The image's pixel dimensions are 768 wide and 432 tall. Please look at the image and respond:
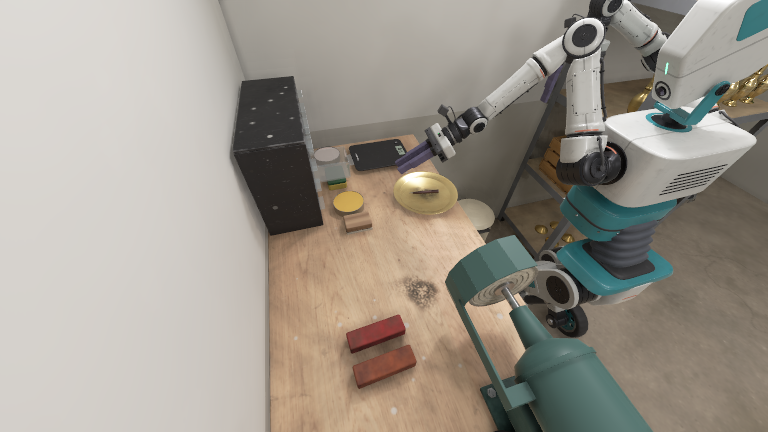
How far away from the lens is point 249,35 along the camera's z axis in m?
0.920

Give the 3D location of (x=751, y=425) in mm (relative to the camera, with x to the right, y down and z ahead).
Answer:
(1639, 934, 1262)

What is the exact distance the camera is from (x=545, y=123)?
1564mm

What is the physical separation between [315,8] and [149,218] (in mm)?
913

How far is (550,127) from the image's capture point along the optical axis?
1.597 meters

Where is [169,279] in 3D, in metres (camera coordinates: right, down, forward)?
(-0.242, 0.072, 0.320)

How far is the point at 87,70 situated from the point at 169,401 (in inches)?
12.70

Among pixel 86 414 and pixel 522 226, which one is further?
pixel 522 226

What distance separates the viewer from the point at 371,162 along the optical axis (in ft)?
3.521

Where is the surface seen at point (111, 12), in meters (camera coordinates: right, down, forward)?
(-0.301, -0.225, 0.313)

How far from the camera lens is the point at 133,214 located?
282 mm

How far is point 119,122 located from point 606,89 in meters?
1.870

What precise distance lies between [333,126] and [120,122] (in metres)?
0.983

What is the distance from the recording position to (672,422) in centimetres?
126.7

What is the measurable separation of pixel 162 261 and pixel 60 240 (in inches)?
4.67

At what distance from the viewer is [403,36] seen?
105.0cm

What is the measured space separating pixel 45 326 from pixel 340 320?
0.540m

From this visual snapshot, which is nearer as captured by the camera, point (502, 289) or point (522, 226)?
point (502, 289)

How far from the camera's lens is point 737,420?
1.274 metres

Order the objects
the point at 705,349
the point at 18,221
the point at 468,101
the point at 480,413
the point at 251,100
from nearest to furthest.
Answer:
the point at 18,221 → the point at 480,413 → the point at 251,100 → the point at 468,101 → the point at 705,349

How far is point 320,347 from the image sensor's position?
0.634 m

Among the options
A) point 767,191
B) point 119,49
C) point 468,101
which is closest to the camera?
point 119,49
